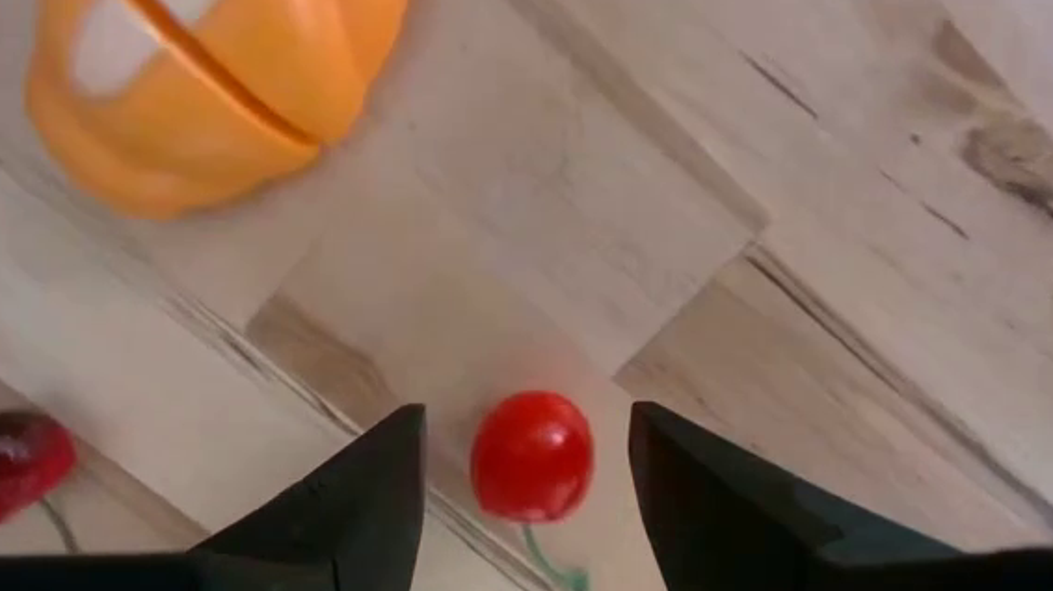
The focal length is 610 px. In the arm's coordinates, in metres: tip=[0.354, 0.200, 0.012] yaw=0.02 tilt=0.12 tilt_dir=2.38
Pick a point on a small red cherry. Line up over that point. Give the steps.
Small red cherry: pixel (534, 452)
Going straight down, the gripper lands at: (537, 426)
Error right in the picture ≈ 0.000 m
Error up in the picture ≈ -0.005 m
Picture right, in the arm's axes = (cos(yaw), sin(yaw)) = (cos(0.02), sin(0.02)) = (1.000, 0.020)
Picture up, in the arm's axes = (-sin(yaw), cos(yaw)) = (-0.020, 1.000)
Move = error right × picture right + error up × picture up = 0.000 × (1.000, 0.020) + (-0.005) × (-0.020, 1.000) = (0.000, -0.005) m
Target = tip + move = (0.354, 0.200) + (0.000, -0.005) = (0.354, 0.195) m
Distance to move = √(0.000² + (-0.005)²) = 0.005 m
Lined up already (within 0.02 m)? 0.005 < 0.02, so yes
